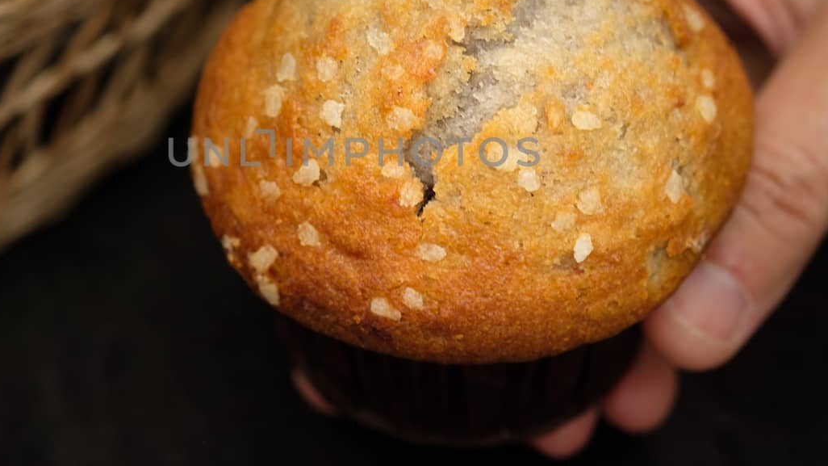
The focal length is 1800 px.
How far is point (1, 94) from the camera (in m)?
0.345
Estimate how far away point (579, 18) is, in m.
0.265
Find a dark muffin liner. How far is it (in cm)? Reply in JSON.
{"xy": [458, 387], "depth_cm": 29.4}
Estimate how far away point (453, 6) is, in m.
0.262
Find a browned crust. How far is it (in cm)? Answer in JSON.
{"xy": [475, 206], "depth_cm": 25.9}
